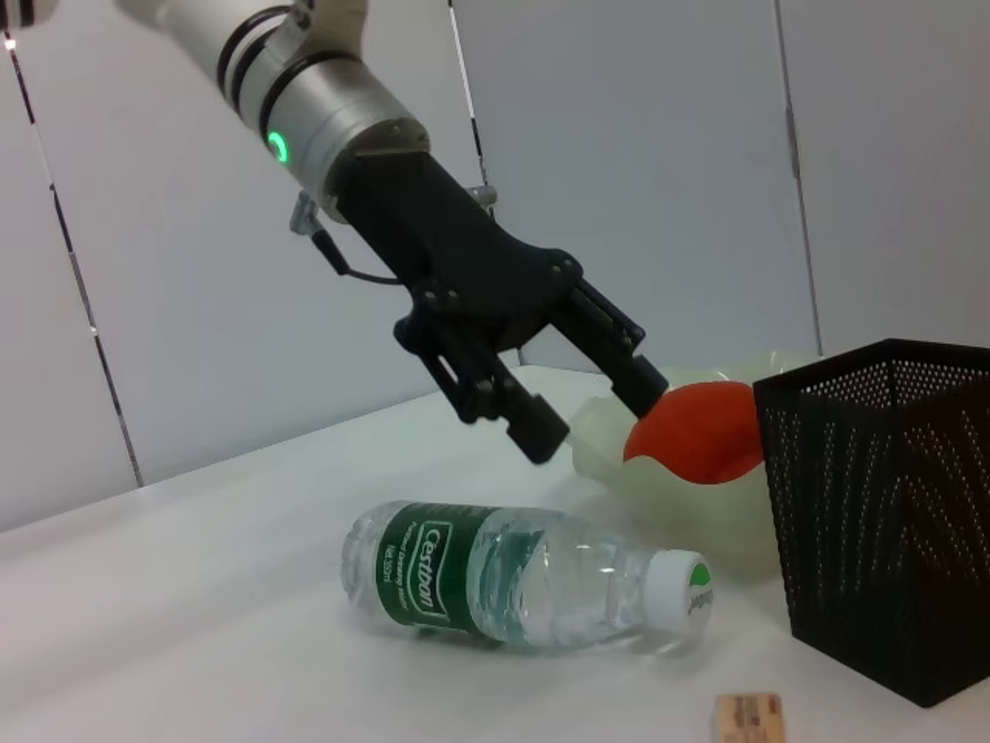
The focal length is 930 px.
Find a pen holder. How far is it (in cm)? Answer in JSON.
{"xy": [897, 513], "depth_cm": 31.3}
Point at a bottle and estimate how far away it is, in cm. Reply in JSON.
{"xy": [511, 575], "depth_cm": 37.4}
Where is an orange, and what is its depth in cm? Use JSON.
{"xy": [704, 435], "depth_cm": 50.9}
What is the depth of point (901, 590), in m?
0.321
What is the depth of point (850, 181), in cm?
62.0
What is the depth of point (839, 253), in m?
0.643
